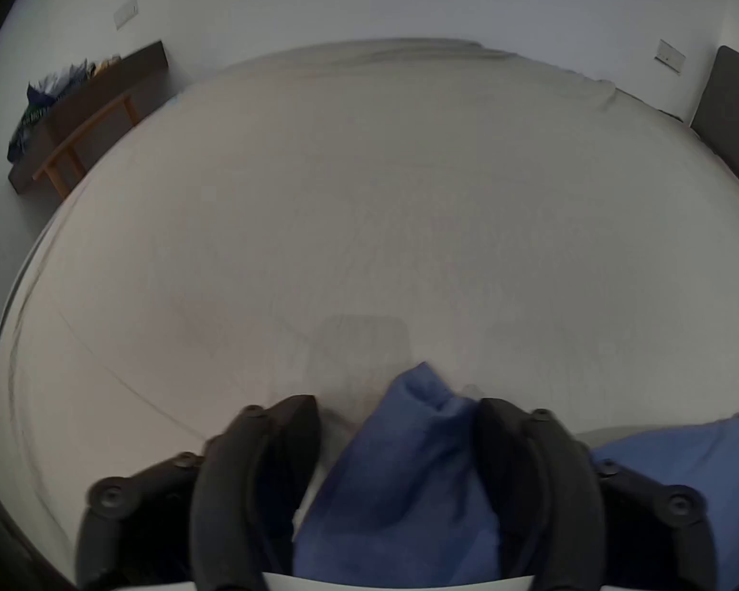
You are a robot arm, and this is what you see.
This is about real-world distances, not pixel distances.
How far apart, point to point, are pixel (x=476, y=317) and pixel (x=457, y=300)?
Approx. 13 millimetres
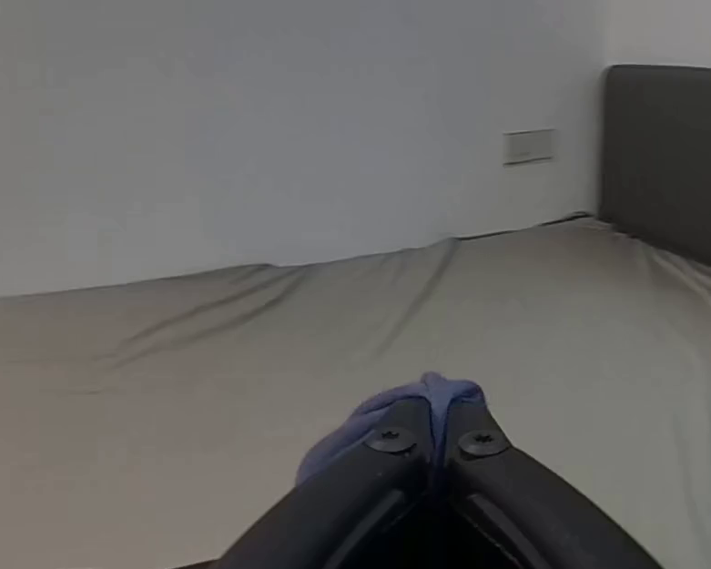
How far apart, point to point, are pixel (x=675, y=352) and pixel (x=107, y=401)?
Approx. 1036 millimetres
